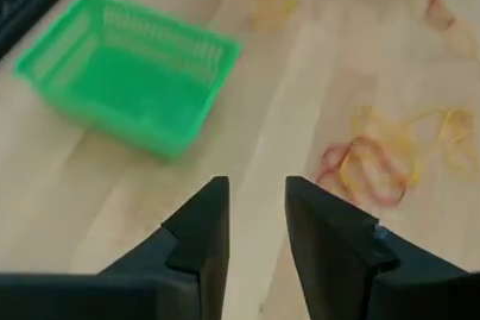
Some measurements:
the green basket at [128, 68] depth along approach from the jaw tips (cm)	27.3
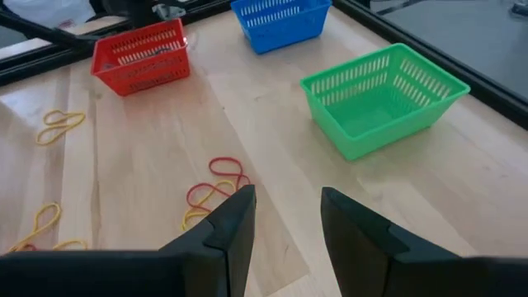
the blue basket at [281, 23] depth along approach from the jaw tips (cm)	38.2
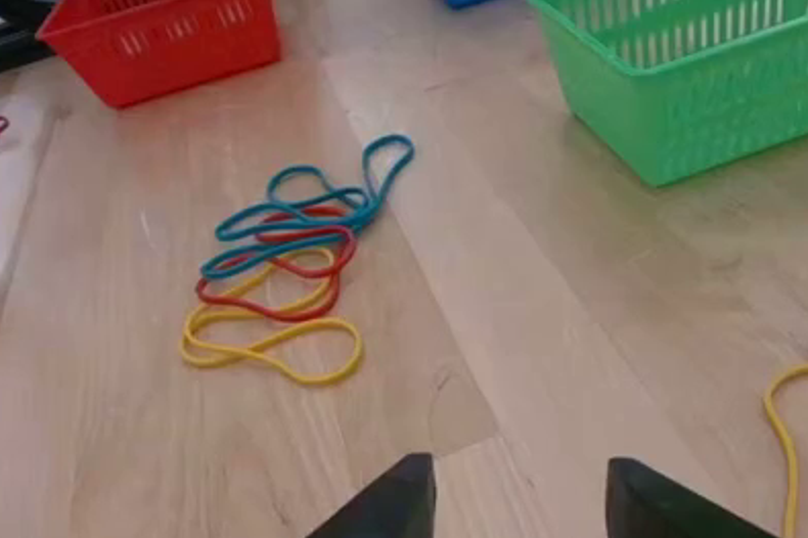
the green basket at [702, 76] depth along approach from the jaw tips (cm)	15.3
